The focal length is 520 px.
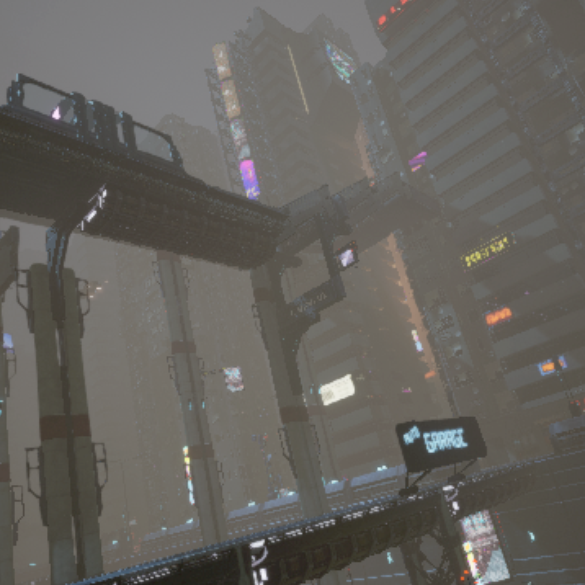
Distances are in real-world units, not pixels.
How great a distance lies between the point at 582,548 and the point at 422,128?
42586 millimetres

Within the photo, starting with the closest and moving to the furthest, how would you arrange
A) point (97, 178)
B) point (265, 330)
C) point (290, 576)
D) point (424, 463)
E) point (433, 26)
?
point (290, 576) → point (424, 463) → point (97, 178) → point (265, 330) → point (433, 26)

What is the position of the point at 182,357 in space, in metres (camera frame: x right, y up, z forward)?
(-9.33, -5.60, 44.36)

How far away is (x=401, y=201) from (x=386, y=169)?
441 inches

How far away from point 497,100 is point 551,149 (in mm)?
7232

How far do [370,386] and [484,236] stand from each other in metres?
21.5

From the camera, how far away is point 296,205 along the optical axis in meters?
36.9

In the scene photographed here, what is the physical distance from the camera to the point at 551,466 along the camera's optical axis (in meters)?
34.5

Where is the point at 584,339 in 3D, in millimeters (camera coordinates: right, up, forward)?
(24564, -4009, 43324)

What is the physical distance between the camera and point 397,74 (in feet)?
198

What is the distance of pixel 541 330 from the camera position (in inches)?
1788

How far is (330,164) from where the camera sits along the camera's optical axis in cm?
7942

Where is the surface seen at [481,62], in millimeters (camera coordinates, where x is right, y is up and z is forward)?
(18901, 22738, 53417)

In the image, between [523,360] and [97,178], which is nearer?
[97,178]

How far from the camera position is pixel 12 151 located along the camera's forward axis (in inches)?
891

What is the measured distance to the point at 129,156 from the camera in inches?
1043

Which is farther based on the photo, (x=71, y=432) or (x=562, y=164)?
(x=562, y=164)

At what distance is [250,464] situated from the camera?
78.4m

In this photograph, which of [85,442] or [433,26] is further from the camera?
[433,26]

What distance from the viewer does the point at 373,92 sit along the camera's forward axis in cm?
6454

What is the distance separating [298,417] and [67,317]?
16.5 m

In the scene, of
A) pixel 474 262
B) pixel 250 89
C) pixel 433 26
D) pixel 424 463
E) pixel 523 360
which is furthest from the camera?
pixel 250 89

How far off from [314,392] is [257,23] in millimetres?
59241
